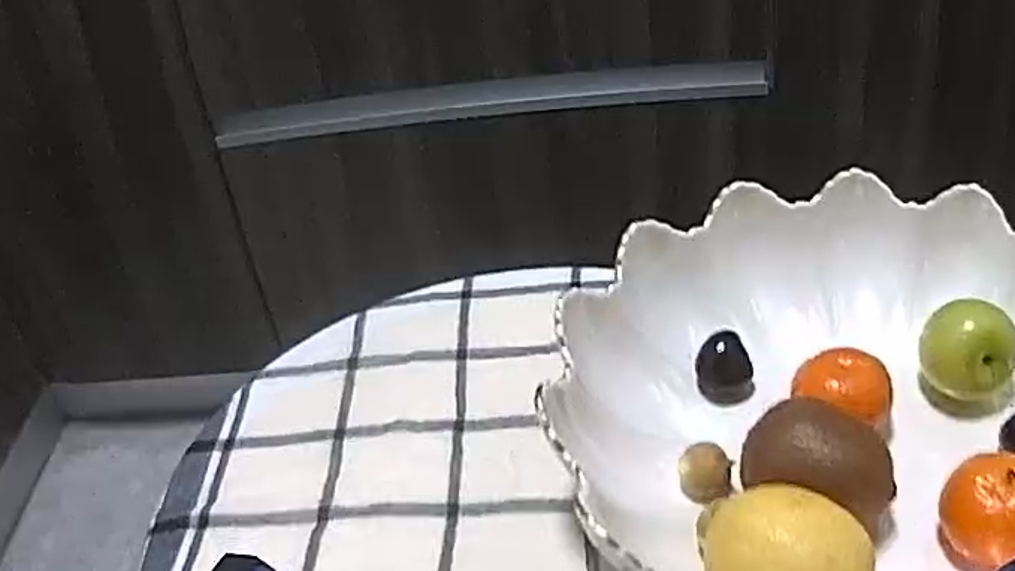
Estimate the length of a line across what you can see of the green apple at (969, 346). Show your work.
Actual size ≈ 5.3 cm
Endpoints: (969, 298), (969, 411)
Size in the image = 411 − 298 = 113 px
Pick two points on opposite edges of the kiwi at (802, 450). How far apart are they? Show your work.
Actual size ≈ 6.1 cm
Endpoints: (749, 431), (894, 484)
Size in the image = √((894 − 749)² + (484 − 431)²) = 154 px
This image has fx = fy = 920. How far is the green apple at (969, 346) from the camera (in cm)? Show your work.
Depth = focal length × actual size ÷ size in the image = 920 × 5.3 ÷ 113 = 43.2 cm
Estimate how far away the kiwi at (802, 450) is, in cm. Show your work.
Depth = focal length × actual size ÷ size in the image = 920 × 6.1 ÷ 154 = 36.4 cm
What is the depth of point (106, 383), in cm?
109.9
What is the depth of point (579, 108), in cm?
91.7
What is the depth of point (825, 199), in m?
0.47
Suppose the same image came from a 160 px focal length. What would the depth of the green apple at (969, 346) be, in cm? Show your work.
Depth = focal length × actual size ÷ size in the image = 160 × 5.3 ÷ 113 = 7.5 cm
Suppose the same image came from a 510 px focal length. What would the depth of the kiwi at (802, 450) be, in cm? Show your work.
Depth = focal length × actual size ÷ size in the image = 510 × 6.1 ÷ 154 = 20.2 cm
